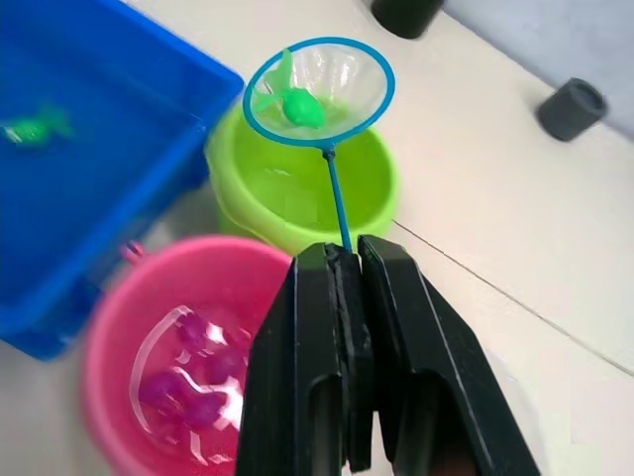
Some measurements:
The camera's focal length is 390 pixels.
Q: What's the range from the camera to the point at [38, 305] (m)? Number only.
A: 0.151
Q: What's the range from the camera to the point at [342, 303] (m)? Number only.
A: 0.069
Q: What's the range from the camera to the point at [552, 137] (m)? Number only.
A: 0.513
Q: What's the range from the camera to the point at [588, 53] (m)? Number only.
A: 0.543
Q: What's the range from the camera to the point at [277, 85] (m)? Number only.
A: 0.200
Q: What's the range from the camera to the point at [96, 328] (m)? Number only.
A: 0.156
